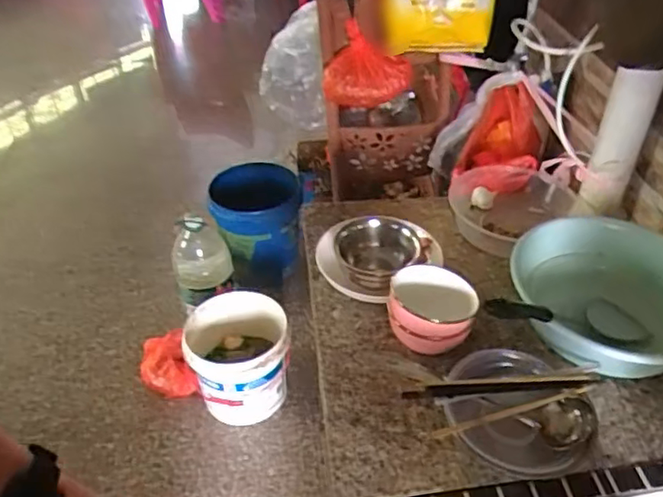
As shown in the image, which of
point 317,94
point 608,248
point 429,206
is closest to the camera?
point 608,248

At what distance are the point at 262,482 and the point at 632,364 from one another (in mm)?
1020

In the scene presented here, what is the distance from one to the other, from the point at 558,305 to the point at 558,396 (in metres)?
0.247

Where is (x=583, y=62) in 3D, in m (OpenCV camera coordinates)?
(0.489, -0.363, 1.115)

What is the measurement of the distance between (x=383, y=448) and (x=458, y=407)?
107 mm

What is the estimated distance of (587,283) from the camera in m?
0.931

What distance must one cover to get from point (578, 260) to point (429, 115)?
0.763 meters

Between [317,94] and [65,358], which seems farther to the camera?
[65,358]

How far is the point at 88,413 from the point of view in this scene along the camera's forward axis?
5.473ft

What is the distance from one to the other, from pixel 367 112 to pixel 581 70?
63.7cm

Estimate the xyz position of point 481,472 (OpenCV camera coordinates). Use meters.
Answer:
(0.181, 0.272, 0.702)

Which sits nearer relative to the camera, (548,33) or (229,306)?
(548,33)

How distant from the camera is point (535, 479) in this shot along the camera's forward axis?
667 mm

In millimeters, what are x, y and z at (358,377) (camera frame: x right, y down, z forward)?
(38, 180, 820)

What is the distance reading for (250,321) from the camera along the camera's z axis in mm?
1589

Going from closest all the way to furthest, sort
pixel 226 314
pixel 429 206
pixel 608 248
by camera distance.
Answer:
pixel 608 248 → pixel 429 206 → pixel 226 314

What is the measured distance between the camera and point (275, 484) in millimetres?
1472

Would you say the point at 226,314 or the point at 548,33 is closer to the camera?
the point at 548,33

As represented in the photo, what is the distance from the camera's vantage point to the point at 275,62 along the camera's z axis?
1.386 m

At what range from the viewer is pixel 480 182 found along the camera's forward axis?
45.46 inches

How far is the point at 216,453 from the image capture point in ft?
5.074

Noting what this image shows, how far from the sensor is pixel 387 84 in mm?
1218

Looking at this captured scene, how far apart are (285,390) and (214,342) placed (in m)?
0.234
